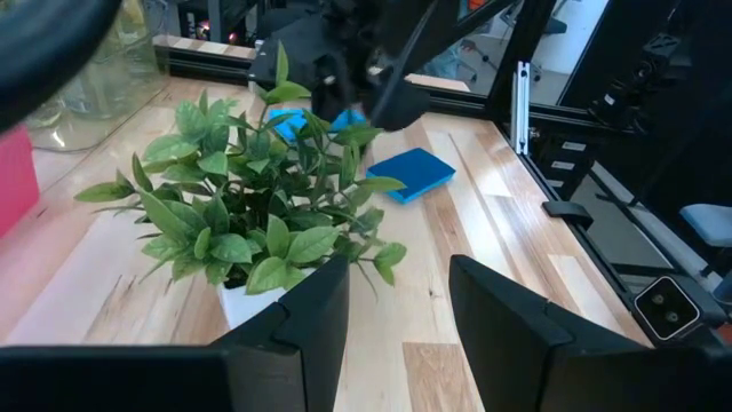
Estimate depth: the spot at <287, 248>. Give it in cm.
Estimated at 18.3 cm.
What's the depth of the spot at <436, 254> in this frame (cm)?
I'd estimate 36.3 cm.
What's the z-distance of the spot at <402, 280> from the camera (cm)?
The camera is 32.8 cm from the spot at <402, 280>.
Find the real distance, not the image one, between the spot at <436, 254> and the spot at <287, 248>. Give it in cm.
It's about 21.0 cm.
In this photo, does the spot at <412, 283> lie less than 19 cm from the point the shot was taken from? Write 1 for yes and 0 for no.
0
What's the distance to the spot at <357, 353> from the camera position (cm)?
Roughly 26.6 cm from the viewpoint.
